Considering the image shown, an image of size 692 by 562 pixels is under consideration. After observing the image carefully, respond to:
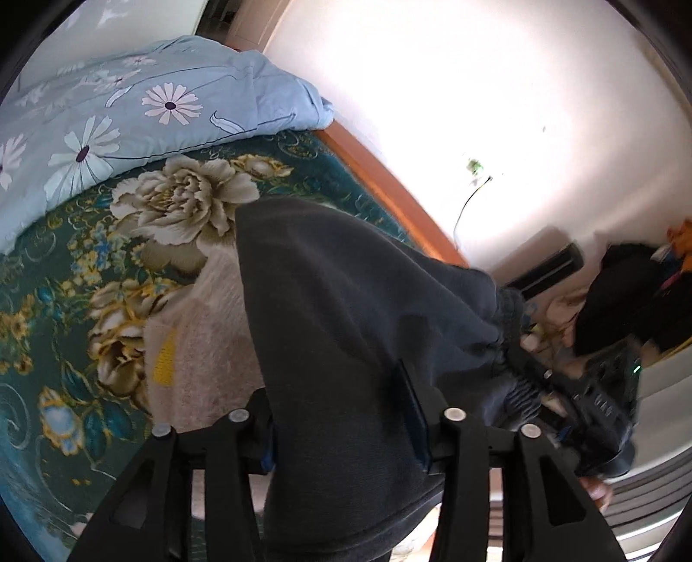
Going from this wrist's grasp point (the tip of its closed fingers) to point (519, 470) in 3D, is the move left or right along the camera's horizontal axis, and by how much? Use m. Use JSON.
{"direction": "right", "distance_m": 0.050}

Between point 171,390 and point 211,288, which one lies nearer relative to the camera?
point 171,390

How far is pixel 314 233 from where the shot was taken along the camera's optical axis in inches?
4.96

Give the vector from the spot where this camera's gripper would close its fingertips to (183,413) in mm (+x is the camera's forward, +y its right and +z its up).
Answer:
(22, -115, -48)

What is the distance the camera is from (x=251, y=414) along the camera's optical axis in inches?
3.06

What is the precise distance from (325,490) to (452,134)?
5.525 feet

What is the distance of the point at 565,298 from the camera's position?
1.18 metres

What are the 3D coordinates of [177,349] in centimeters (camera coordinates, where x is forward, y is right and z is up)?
(17.1, -12.6, -3.9)

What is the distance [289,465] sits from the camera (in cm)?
7.5

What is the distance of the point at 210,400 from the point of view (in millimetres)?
162

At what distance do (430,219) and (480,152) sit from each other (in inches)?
39.46

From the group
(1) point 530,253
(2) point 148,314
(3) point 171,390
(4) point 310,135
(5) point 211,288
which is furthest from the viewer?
(1) point 530,253

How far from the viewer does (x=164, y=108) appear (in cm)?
33.6

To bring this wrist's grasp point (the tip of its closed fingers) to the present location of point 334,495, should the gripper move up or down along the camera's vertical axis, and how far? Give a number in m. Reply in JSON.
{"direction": "down", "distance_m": 0.035}

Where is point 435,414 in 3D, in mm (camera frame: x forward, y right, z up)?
(82, 31, -40)

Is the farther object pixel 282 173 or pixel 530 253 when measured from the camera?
pixel 530 253

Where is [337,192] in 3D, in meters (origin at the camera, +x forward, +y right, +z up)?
(0.531, -0.015, 0.224)

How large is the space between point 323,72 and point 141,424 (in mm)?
2100

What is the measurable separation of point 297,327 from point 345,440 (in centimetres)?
4.6

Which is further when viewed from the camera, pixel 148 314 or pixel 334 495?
pixel 148 314

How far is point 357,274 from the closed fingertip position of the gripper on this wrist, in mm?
47

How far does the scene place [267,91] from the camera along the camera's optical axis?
0.47 metres

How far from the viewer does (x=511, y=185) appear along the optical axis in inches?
48.42

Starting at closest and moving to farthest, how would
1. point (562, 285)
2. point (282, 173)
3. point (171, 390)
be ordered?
point (171, 390) → point (282, 173) → point (562, 285)

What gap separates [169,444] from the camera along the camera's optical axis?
0.189 ft

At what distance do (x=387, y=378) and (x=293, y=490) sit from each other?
6.2 centimetres

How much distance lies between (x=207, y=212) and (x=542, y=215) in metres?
1.65
